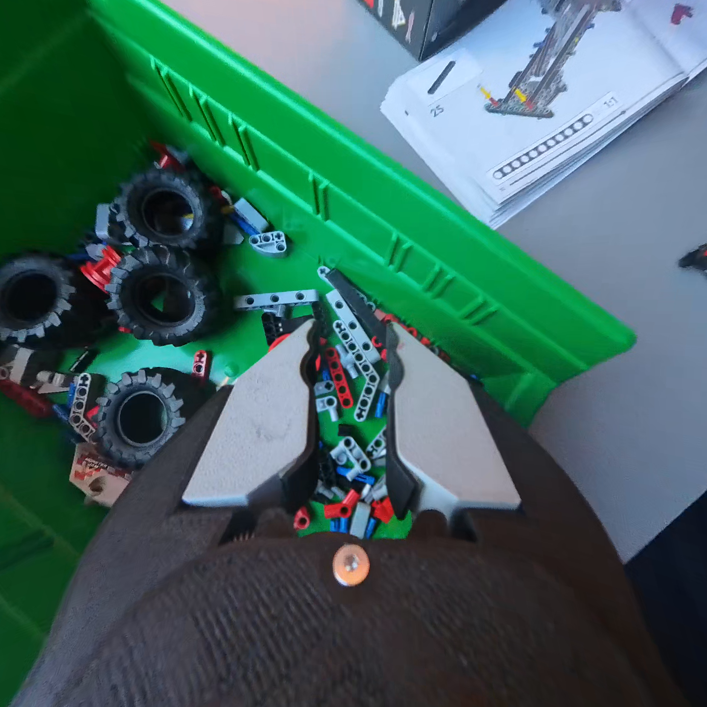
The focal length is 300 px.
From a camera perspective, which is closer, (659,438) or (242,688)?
(242,688)

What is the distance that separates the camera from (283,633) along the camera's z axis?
0.043 m

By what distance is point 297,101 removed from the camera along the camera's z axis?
11.2 cm

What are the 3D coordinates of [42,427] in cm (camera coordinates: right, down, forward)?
(-18.1, 4.3, 17.7)

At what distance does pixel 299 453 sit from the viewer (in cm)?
7.3

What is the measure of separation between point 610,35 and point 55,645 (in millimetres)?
393

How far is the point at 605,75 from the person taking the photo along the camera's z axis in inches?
8.54

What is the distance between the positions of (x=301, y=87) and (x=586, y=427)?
31.8 centimetres

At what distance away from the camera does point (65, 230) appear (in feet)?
0.611

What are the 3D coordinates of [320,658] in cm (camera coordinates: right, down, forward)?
(-0.4, 4.1, 4.1)

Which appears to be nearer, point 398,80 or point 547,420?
point 547,420

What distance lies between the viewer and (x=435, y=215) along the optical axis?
0.112 metres

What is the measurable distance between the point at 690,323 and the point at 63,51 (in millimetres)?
398

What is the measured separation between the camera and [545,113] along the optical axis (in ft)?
0.725

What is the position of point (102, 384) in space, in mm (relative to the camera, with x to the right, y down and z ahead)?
(-157, 19, 191)

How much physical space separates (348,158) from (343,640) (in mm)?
136

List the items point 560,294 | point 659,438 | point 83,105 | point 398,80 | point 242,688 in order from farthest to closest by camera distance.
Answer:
point 398,80 → point 659,438 → point 83,105 → point 560,294 → point 242,688

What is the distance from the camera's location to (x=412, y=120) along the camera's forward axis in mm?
227

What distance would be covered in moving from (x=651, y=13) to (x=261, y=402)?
16.44 inches

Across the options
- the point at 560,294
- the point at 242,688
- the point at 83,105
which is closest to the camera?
the point at 242,688

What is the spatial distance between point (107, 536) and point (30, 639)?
0.100 metres

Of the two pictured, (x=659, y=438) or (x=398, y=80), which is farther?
(x=398, y=80)

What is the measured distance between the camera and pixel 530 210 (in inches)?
8.73
